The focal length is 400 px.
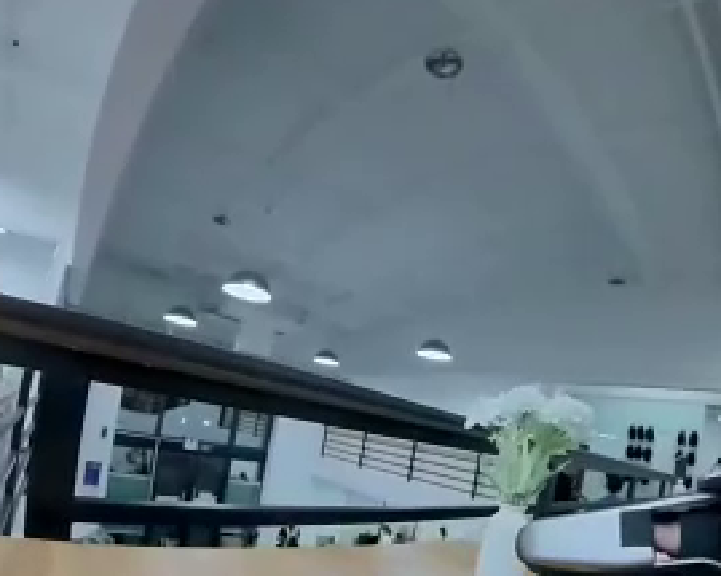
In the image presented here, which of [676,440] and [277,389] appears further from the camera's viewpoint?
[676,440]

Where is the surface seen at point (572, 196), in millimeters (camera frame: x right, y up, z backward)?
(2109, 1003, -3922)

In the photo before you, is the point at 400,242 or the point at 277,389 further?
the point at 400,242

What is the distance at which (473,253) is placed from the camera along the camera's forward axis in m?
5.239

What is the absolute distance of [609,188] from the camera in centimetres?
366.9

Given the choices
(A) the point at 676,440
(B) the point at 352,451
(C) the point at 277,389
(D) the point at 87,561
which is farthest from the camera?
(B) the point at 352,451

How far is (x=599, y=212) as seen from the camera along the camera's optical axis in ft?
13.163

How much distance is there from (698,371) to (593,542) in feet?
20.181

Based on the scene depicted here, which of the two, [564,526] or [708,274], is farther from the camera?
[708,274]

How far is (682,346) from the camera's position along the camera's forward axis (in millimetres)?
4565

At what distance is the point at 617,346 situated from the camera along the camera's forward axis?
5008 millimetres

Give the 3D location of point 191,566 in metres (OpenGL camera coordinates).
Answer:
(-0.197, -0.301, -0.364)

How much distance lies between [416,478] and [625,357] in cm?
401.9

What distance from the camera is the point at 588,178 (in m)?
3.630

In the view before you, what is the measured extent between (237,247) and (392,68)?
3591mm

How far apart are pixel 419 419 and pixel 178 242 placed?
576.6 centimetres

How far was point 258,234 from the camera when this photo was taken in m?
5.509

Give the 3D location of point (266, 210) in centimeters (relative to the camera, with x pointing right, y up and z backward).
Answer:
(-112.4, 95.9, -499.4)

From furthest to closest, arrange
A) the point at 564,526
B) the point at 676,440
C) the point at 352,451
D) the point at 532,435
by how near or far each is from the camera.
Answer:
the point at 352,451 > the point at 676,440 > the point at 532,435 > the point at 564,526

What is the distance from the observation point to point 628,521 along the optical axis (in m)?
0.151

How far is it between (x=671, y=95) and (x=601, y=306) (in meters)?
3.447

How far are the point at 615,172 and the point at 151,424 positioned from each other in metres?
7.805

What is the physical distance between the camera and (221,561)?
395 mm
